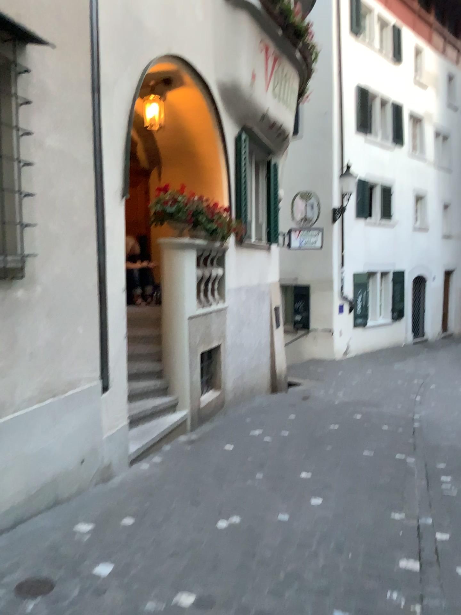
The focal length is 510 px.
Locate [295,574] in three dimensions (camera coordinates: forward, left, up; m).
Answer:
(2.80, -0.36, -1.49)

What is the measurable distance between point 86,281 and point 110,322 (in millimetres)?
481

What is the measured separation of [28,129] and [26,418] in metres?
1.85

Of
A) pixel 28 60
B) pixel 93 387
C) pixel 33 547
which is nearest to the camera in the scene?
pixel 33 547

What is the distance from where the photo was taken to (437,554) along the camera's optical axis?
126 inches

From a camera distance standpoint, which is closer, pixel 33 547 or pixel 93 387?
pixel 33 547

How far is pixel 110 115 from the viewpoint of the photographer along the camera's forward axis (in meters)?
4.25

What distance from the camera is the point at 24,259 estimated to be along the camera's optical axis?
325cm

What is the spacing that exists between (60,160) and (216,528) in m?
2.72

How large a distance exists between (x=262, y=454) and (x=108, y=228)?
2538mm

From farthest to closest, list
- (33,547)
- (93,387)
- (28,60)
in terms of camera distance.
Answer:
(93,387) > (28,60) > (33,547)

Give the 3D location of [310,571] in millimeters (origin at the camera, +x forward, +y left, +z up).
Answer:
(2842, -445, -1504)

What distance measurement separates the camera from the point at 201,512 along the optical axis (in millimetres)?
3658

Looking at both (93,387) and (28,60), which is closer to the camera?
(28,60)

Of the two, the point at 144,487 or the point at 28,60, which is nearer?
the point at 28,60

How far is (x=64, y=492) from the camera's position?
367 centimetres

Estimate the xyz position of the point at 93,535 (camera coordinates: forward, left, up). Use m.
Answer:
(3.12, 0.83, -1.43)

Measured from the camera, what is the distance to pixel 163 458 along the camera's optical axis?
4.78m

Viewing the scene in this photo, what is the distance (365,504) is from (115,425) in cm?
213

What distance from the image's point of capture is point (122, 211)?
4484 millimetres

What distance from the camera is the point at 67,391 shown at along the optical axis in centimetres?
371

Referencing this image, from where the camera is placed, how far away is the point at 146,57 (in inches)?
184

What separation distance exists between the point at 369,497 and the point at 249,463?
110 cm
